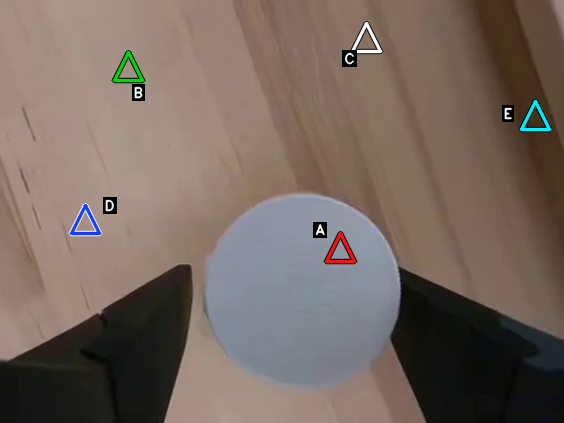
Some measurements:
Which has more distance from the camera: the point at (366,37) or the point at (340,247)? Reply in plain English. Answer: In this photo, of the point at (340,247) and the point at (366,37), the more distant one is the point at (366,37).
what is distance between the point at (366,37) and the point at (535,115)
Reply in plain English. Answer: The point at (366,37) and the point at (535,115) sit about 7.0 centimeters from each other.
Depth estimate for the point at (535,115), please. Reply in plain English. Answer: The image puts the point at (535,115) at a depth of 15.0 centimeters.
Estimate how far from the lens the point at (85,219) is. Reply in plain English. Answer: The point at (85,219) has a depth from the camera of 14.8 centimeters.
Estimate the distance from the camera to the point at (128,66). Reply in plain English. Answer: From the viewpoint of this photo, the point at (128,66) is 14.5 centimeters away.
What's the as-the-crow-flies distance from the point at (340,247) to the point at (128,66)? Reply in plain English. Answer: Between the point at (340,247) and the point at (128,66), the distance is 11.3 centimeters.
